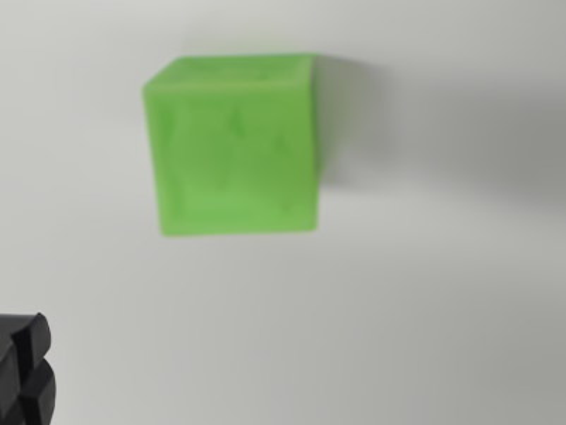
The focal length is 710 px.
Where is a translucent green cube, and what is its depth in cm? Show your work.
Position in the image: (230, 119)
Endpoints: (152, 148), (315, 141)
Span in pixels = √((315 - 152)² + (148 - 141)²) = 163 px
True span ≈ 5.4 cm
Depth = focal length · true span / span in pixels = 710 · 5.4 / 163 = 23.5 cm
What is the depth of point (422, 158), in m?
0.293
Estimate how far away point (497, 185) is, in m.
0.296
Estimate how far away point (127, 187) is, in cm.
29.6
